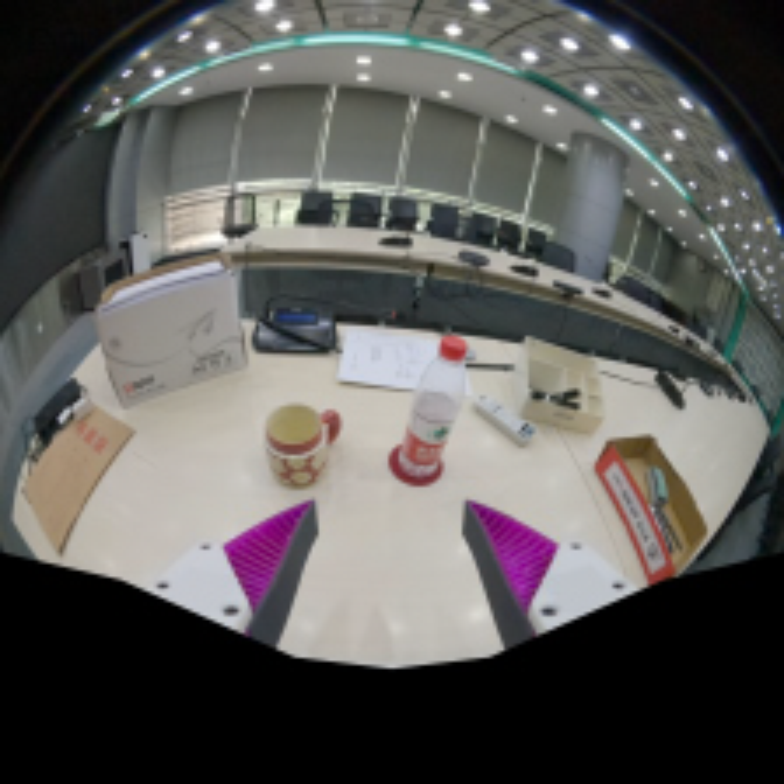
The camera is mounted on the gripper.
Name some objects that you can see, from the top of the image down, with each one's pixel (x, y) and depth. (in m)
black office chair: [316, 208]; 3.645 m
black office chair: [365, 211]; 3.848 m
black office chair: [239, 211]; 3.639 m
black office chair: [404, 215]; 4.123 m
black office chair: [442, 218]; 3.859 m
black office chair: [481, 229]; 4.286 m
black office chair: [509, 236]; 4.781 m
black office chair: [537, 239]; 4.976 m
black office chair: [561, 257]; 2.847 m
black office chair: [631, 288]; 2.830 m
white cardboard box: [169, 327]; 0.440 m
white paper sheet: [369, 358]; 0.683 m
beige storage box: [544, 365]; 0.644 m
plastic water bottle: [435, 404]; 0.368 m
white remote control: [516, 428]; 0.553 m
red patterned mug: [299, 439]; 0.370 m

